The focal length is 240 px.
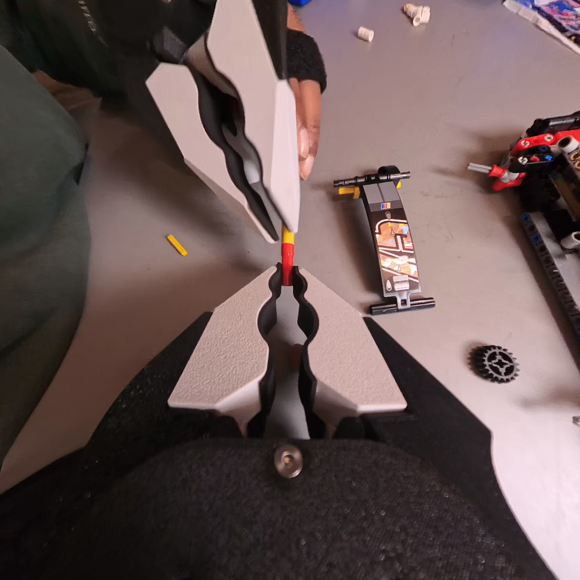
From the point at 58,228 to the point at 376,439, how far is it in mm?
249

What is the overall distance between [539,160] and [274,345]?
0.695ft

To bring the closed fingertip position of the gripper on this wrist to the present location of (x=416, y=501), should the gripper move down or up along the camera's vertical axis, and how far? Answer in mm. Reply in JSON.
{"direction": "down", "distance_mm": 53}

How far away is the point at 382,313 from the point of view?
0.156 meters

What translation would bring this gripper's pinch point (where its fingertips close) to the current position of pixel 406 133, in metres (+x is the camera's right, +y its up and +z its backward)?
(0.103, 0.123, -0.062)

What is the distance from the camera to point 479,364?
0.454 ft

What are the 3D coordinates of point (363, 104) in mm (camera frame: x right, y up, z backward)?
(71, 179, -234)

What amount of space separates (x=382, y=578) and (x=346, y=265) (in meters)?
0.155

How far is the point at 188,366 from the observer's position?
2.91 inches

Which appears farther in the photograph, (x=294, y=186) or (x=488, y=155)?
(x=488, y=155)

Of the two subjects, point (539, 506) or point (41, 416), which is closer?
point (539, 506)

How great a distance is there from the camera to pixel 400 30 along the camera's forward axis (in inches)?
10.59

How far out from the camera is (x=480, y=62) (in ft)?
0.781

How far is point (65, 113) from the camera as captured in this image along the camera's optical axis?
8.64 inches

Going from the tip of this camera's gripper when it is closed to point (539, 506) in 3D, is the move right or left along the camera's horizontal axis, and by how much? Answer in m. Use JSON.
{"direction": "right", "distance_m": 0.122}

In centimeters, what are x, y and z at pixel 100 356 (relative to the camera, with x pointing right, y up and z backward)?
(-13.2, -4.6, -16.9)

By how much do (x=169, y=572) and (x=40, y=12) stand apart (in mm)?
371

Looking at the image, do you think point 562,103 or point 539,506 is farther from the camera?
point 562,103

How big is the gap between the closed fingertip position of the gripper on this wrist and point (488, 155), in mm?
193

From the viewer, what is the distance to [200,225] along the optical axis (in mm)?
201

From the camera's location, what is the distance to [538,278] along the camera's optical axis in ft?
0.522

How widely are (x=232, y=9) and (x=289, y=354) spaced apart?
17.1 cm

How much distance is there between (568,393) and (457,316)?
0.065 m

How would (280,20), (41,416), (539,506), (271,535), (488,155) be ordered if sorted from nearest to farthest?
(271,535)
(280,20)
(539,506)
(41,416)
(488,155)

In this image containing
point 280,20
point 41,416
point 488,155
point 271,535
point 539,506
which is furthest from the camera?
point 488,155

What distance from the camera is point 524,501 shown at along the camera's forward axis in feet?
0.396

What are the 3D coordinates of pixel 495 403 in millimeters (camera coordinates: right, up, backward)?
(115, -64, -137)
